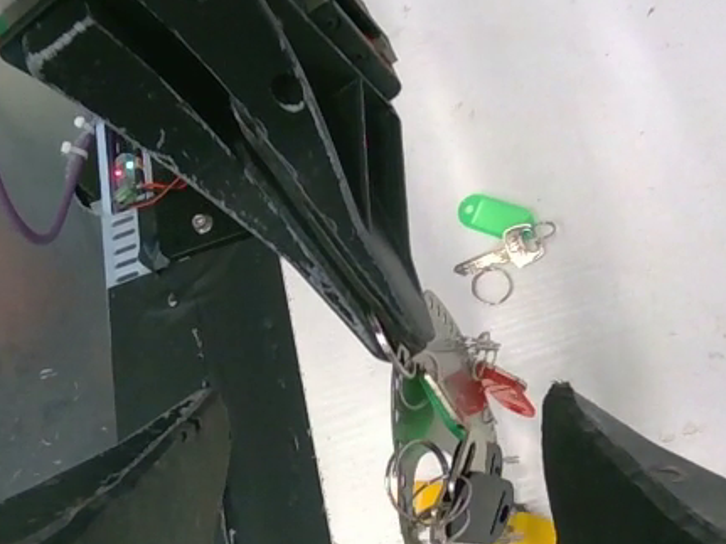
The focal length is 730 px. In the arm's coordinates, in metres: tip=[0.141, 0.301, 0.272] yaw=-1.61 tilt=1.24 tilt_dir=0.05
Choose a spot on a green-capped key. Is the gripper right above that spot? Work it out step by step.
Green-capped key: at (491, 216)
Where the gripper would land: (450, 458)
Gap right in the image ≈ -0.003 m
Gap up in the image ≈ 0.171 m
Image right, in the arm's axes = (cos(yaw), sin(yaw)) = (cos(-1.61), sin(-1.61)) = (-0.039, -0.999)
Image up, in the arm's axes = (-sin(yaw), cos(yaw)) = (0.999, -0.039)
Move = gap right * image right + gap up * image up = -0.003 * (-0.039, -0.999) + 0.171 * (0.999, -0.039) = (0.171, -0.004) m
Target = tip + move = (0.141, 0.301) + (0.171, -0.004) = (0.312, 0.297) m
Length of the move = sqrt(0.171^2 + (-0.004)^2) = 0.171 m
Lined up (within 0.02 m)? 0.171 >= 0.02, so no
